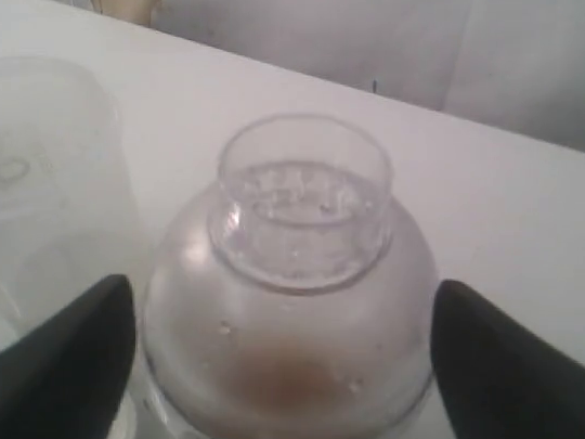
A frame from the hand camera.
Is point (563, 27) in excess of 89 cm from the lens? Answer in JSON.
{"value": false}

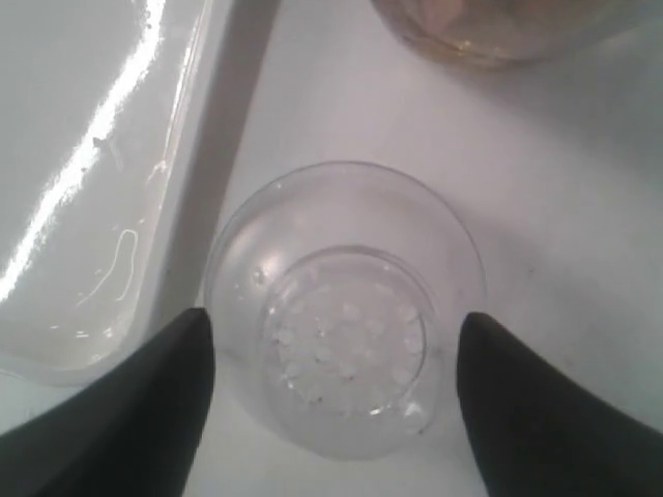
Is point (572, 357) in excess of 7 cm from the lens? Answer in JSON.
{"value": true}

